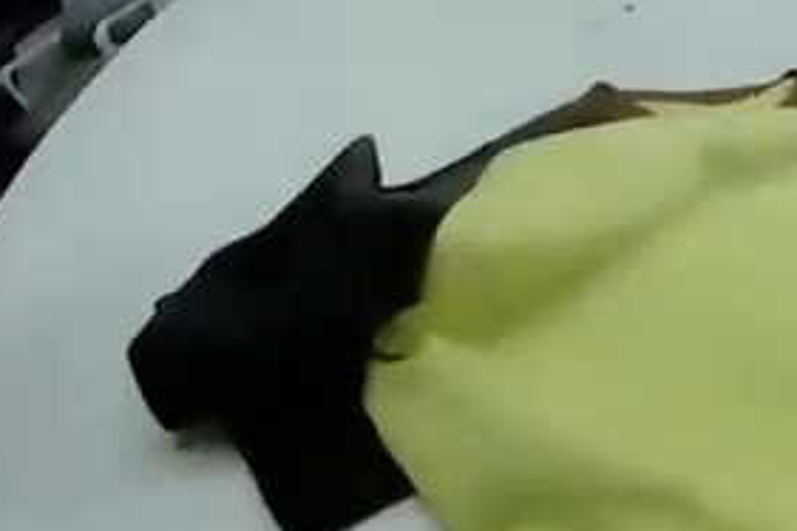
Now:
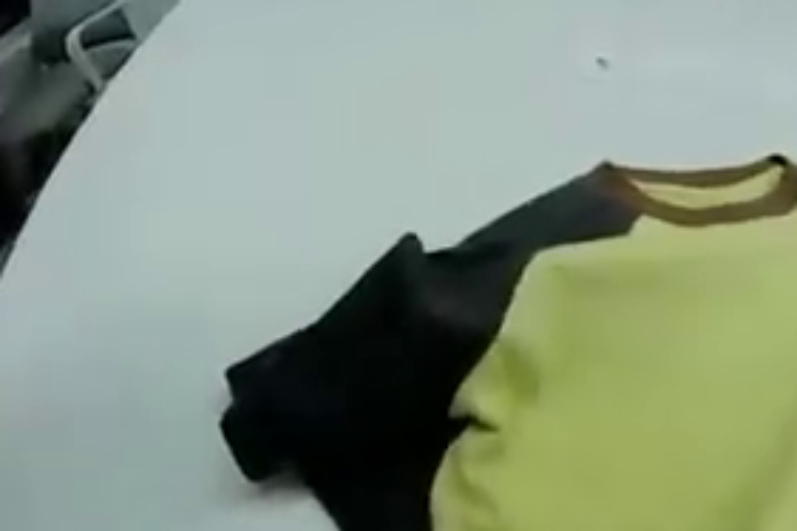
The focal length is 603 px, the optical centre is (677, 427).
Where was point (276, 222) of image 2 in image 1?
[252, 169]
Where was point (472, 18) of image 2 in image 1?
out of view
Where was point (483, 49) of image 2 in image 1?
[495, 6]
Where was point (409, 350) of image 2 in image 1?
[342, 267]
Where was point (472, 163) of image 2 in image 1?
[469, 103]
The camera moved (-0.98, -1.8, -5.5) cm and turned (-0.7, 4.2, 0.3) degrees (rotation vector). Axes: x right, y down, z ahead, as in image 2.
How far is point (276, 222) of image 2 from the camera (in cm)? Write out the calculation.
Same point in image 1: (252, 169)
Lens distortion: too large to triangulate
Depth by eye ≈ 26.1 cm
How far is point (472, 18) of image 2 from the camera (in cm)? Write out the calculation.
Same point in image 1: out of view, so can't triangulate
Depth by eye ≈ 44.9 cm
